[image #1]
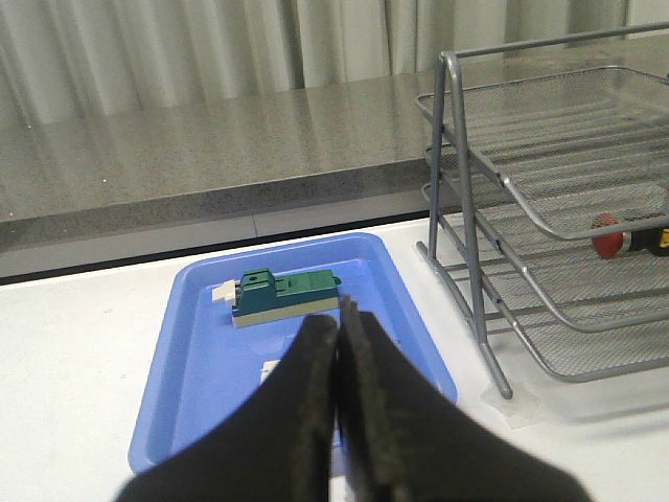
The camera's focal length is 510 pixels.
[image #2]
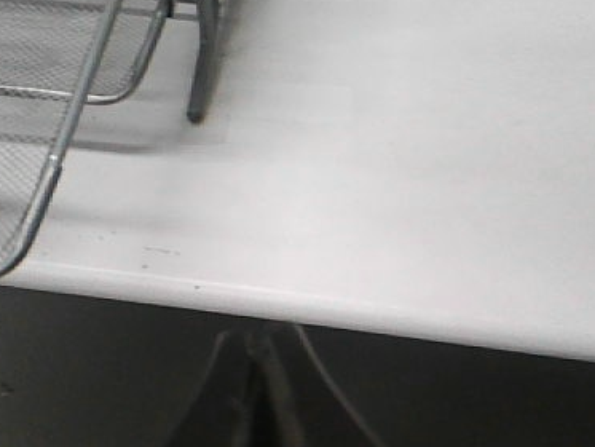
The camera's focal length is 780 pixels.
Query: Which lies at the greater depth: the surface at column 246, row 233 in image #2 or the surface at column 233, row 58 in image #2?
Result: surface at column 233, row 58 in image #2
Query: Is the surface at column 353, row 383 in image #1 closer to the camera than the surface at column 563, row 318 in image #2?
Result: yes
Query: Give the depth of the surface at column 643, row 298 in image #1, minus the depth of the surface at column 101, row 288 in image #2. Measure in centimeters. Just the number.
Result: 7.1
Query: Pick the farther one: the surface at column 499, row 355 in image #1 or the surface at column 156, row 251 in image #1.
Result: surface at column 156, row 251 in image #1
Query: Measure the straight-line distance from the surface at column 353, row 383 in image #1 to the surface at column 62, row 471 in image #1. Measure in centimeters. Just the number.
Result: 44.9
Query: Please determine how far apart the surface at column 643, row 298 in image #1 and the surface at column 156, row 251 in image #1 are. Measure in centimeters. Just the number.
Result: 61.3
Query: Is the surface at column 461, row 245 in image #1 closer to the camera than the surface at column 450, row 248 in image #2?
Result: no
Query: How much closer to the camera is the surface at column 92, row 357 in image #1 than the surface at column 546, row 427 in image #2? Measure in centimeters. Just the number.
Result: 56.5
